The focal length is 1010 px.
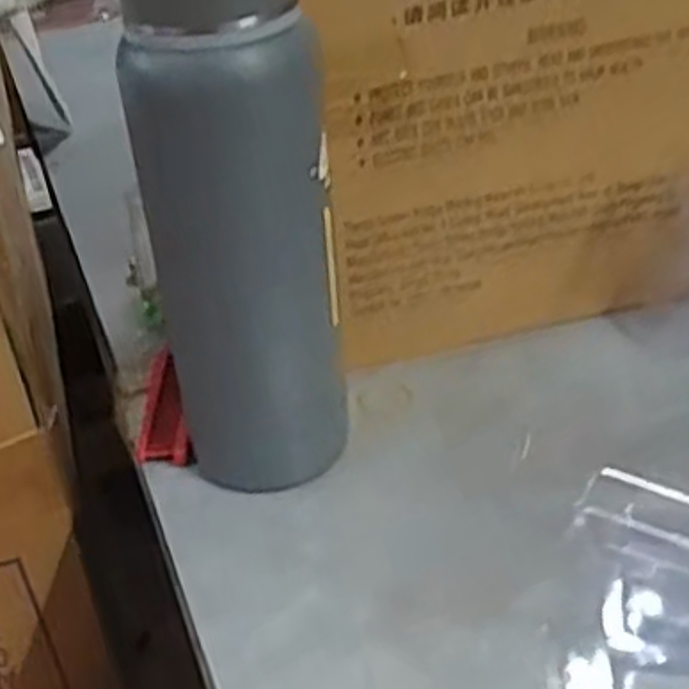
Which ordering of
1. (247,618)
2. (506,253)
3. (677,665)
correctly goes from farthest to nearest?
(506,253), (247,618), (677,665)

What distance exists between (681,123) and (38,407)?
0.387m

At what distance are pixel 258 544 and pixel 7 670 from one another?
287 millimetres

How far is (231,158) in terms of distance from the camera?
44.5 cm

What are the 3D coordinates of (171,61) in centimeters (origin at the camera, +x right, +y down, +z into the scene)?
(-6.8, -10.9, 40.1)

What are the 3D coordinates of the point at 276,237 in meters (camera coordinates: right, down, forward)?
(-0.033, -0.049, 0.479)

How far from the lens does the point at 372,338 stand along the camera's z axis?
58.6cm

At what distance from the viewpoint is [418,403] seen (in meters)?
0.555

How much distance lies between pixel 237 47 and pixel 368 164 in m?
0.151

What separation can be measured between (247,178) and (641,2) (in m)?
0.225

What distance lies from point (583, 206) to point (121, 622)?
0.570 m

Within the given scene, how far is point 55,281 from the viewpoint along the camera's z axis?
1340mm

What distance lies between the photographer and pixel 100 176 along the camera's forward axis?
3.089 ft

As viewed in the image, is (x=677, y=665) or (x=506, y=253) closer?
(x=677, y=665)

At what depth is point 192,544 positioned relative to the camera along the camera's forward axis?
47.9 cm

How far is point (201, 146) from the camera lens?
440mm

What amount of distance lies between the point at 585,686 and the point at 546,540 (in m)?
0.080

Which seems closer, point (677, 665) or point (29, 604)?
point (677, 665)

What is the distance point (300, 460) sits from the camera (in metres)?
0.510

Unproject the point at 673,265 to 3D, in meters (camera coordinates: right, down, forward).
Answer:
(0.188, -0.044, 0.603)

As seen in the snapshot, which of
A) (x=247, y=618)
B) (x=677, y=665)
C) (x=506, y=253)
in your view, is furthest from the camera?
(x=506, y=253)

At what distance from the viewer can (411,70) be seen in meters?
0.513
